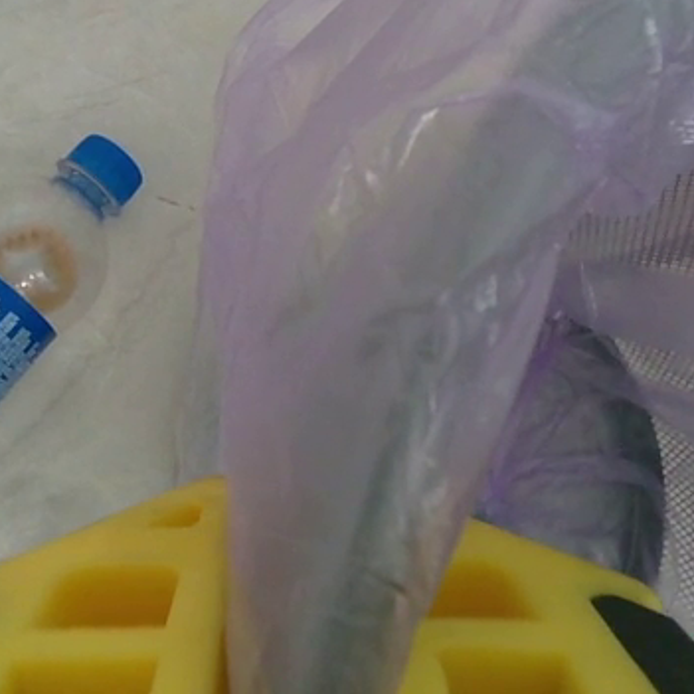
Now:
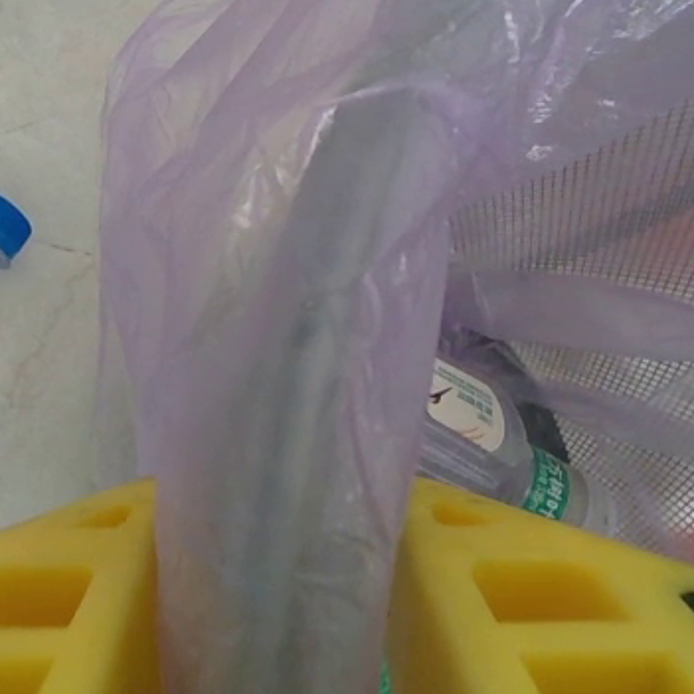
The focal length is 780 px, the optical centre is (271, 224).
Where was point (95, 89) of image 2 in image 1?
[207, 49]
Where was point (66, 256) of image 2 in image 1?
[171, 209]
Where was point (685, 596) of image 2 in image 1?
on the gripper
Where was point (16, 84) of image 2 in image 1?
[132, 38]
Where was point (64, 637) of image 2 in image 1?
on the gripper
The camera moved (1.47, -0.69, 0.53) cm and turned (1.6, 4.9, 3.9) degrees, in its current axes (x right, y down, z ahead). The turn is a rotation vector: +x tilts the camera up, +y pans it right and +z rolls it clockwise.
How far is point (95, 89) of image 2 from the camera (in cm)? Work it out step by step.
In image 1: (207, 49)
Lens distortion: small
Without the rotation = (207, 49) rotated by (-1.6, -4.9, -3.9) degrees = (129, 77)
Parallax in x = 129 - 95 = 34 px
Pixels from centre = 129 - 271 = -142 px
Depth = (focal length · move right - pixels from centre · move ahead) / parallax = (780 · 1.47 - (-142) · 0.53) / 34 = (1146.6 - (-75.26)) / 34 = 1221.86 / 34 = 35.9 cm
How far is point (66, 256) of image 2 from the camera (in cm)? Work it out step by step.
In image 1: (171, 209)
Lens distortion: small
Without the rotation = (171, 209) rotated by (-1.6, -4.9, -3.9) degrees = (102, 240)
Parallax in x = 102 - 66 = 36 px
Pixels from centre = 102 - 271 = -169 px
Depth = (focal length · move right - pixels from centre · move ahead) / parallax = (780 · 1.47 - (-169) · 0.53) / 36 = (1146.6 - (-89.57)) / 36 = 1236.17 / 36 = 34.3 cm
